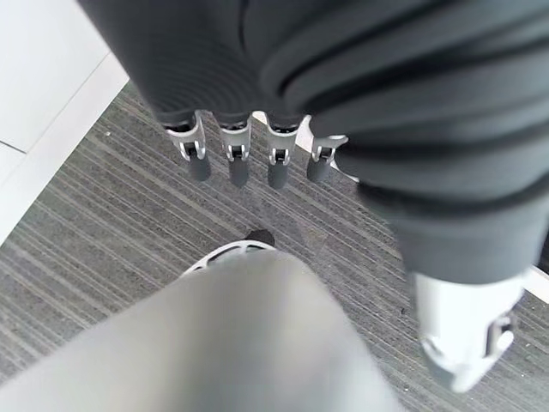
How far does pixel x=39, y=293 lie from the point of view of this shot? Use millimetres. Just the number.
601

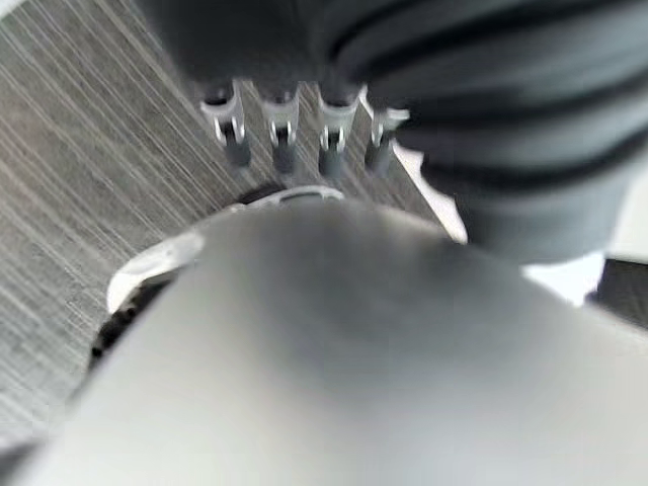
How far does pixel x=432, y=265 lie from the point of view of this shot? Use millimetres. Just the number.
121

